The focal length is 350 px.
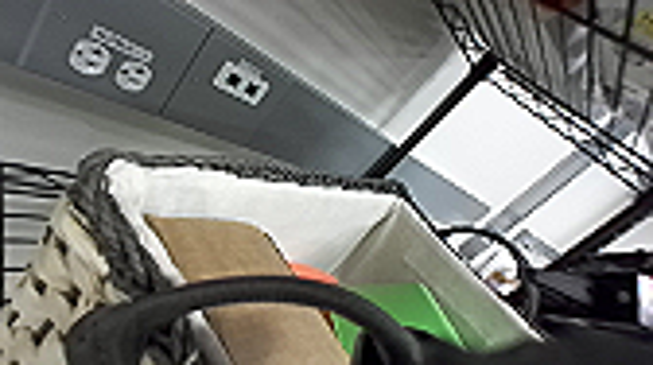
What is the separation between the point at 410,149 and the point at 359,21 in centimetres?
27.3

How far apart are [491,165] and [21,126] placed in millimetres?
1126

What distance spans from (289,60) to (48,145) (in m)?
0.32

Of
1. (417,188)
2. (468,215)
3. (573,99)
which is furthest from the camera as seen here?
(468,215)

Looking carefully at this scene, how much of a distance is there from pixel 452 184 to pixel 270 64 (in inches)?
27.90

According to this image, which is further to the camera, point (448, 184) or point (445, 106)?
point (448, 184)

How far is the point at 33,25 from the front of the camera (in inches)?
11.81

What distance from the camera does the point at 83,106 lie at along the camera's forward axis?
0.40 m

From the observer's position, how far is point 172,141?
1.637 feet

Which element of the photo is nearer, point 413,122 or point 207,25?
point 207,25

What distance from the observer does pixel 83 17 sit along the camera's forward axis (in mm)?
314

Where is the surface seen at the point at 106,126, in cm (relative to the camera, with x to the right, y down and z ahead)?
(-26.9, -8.3, 43.3)

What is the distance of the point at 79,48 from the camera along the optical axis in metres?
0.33

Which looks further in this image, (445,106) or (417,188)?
(417,188)

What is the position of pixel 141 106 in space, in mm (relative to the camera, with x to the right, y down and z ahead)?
(-204, -97, 394)

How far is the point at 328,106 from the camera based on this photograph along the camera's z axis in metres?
0.54

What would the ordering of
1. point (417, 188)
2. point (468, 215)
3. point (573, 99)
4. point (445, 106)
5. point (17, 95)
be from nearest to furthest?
point (17, 95), point (573, 99), point (445, 106), point (417, 188), point (468, 215)

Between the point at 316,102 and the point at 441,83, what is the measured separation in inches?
12.81

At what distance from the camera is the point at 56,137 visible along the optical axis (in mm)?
410

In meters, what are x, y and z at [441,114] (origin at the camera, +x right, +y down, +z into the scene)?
(0.229, -0.149, 0.667)

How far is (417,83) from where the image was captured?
67.7 centimetres

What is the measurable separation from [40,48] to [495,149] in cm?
105.0

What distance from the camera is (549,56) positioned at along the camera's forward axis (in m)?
0.42
